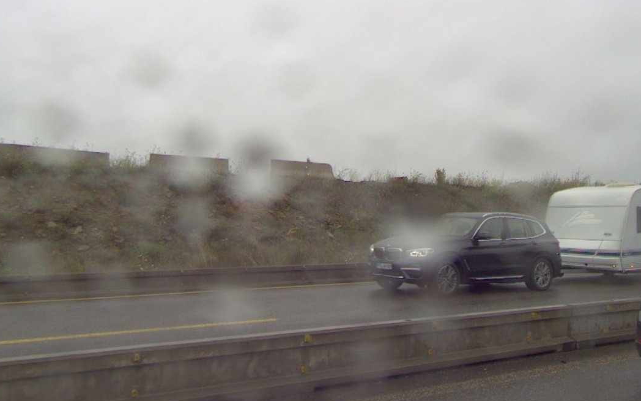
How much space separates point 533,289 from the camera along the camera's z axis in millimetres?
12698

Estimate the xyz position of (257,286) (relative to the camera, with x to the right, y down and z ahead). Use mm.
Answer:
(-1405, 1809, 13122)

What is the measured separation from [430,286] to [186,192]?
10900 millimetres

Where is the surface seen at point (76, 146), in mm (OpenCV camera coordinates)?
(-9909, -2095, 23905)

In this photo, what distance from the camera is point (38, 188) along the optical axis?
17535 millimetres

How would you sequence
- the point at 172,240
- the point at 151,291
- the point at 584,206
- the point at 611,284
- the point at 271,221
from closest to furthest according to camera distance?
the point at 611,284 < the point at 151,291 < the point at 584,206 < the point at 172,240 < the point at 271,221

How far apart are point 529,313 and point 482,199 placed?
25763 mm

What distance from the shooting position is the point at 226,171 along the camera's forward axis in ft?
76.1

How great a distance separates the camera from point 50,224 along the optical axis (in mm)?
16662

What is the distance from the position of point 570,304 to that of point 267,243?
13.2 metres

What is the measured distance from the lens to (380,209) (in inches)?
1066

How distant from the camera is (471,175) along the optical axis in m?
33.7

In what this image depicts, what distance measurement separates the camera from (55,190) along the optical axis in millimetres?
17981

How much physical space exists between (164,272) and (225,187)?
9.69 metres

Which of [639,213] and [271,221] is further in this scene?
[271,221]

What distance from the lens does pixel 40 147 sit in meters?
20.0

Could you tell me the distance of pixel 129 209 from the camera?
742 inches

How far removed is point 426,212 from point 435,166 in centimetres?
399

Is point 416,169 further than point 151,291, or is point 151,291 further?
point 416,169

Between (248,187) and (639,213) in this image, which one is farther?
(248,187)

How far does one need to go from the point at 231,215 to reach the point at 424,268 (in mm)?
9549

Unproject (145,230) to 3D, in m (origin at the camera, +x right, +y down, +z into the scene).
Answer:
(-5.47, 0.89, 18.47)

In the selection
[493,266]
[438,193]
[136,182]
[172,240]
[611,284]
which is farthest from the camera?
[438,193]
